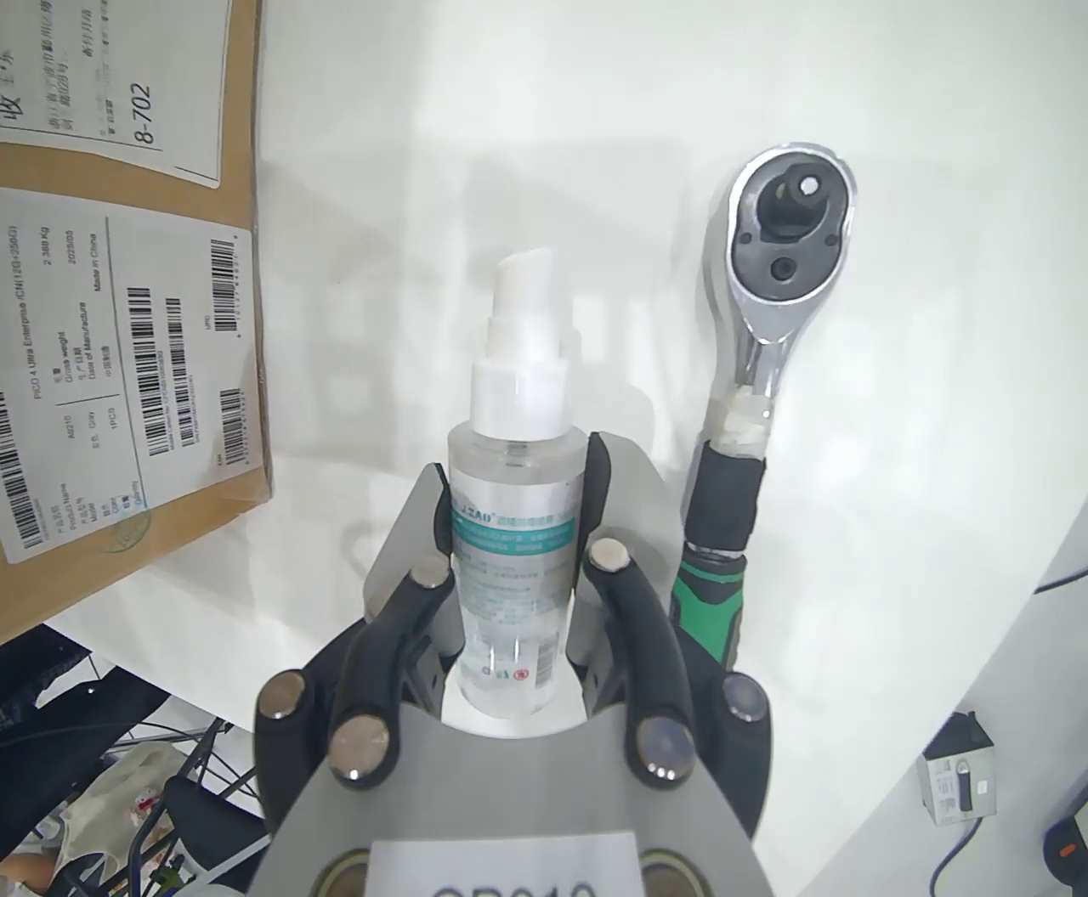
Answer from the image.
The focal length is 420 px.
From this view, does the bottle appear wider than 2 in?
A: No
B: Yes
A
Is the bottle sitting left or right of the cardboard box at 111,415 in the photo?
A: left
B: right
B
